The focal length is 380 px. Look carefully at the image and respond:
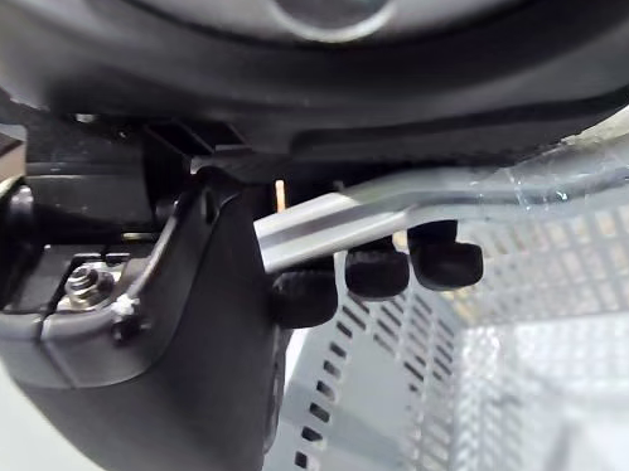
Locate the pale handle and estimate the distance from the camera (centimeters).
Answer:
[482, 183], 9.5 centimeters

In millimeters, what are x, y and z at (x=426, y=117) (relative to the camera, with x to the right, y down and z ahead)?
(17, -18, 58)

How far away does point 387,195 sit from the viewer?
0.317 feet

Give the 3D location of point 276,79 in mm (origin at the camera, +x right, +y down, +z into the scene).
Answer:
(-5, -21, 49)

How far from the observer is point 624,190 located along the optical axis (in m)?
0.071

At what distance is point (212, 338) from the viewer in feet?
0.217

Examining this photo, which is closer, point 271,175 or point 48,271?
point 48,271

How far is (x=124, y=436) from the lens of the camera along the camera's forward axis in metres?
0.062

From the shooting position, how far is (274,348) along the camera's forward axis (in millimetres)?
97

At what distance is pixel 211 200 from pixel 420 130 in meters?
0.038

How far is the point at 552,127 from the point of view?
65mm

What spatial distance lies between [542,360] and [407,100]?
0.341m

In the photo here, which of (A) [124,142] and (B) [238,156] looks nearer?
(A) [124,142]

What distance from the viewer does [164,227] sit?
0.197 ft

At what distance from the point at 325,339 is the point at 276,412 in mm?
136

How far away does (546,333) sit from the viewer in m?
0.330

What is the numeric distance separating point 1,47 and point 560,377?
1.237ft

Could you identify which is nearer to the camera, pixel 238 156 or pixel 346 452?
pixel 238 156
